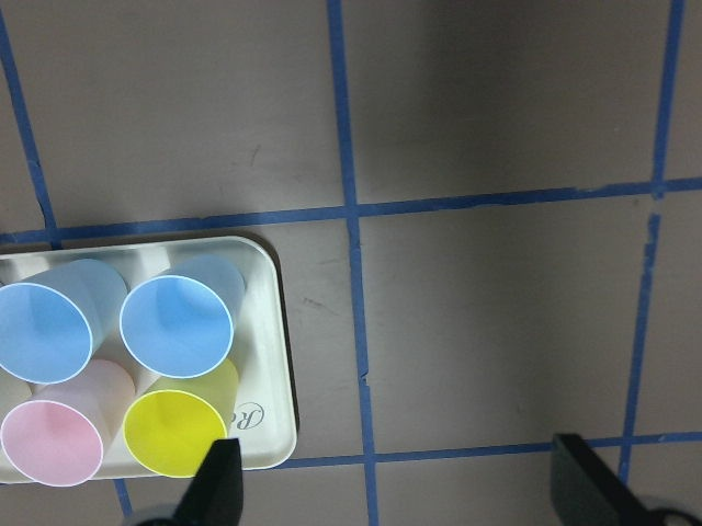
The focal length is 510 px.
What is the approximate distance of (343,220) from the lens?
407 millimetres

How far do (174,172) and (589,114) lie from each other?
318 millimetres

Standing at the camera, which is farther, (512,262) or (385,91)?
(512,262)

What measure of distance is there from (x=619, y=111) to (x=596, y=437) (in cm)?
29.4

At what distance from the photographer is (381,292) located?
0.427 metres

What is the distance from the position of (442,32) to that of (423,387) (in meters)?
0.292

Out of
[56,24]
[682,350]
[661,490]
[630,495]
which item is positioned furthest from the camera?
[661,490]

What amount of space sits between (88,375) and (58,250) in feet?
0.337

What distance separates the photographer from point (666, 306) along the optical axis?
1.418ft

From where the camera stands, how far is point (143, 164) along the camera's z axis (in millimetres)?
392

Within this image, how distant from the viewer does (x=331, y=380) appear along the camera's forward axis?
0.455 metres

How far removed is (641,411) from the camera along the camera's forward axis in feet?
1.530

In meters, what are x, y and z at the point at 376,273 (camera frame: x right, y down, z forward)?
(0.019, 0.007, 0.422)

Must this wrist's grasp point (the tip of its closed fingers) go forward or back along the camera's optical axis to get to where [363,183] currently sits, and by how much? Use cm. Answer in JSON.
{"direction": "forward", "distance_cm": 23.7}

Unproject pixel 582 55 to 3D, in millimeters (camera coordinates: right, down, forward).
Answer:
(166, -152, 367)

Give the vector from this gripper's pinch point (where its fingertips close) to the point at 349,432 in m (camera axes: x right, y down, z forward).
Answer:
(-0.017, 0.098, 0.312)

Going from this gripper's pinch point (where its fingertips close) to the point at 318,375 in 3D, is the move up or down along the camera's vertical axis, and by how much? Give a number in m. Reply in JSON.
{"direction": "down", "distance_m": 0.041}

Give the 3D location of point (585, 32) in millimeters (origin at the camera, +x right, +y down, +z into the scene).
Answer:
(165, -166, 362)

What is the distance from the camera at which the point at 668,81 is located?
37.4 cm

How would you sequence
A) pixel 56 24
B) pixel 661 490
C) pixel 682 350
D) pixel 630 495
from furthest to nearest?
pixel 661 490 > pixel 682 350 > pixel 56 24 > pixel 630 495

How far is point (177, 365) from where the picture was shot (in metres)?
0.356

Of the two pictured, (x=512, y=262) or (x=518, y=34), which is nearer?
(x=518, y=34)

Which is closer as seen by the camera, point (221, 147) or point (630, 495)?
point (630, 495)

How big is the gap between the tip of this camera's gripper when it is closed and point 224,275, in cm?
25.3

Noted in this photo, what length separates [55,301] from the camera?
14.49 inches

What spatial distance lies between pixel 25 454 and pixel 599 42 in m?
0.519

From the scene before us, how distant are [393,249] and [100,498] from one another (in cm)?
37.7
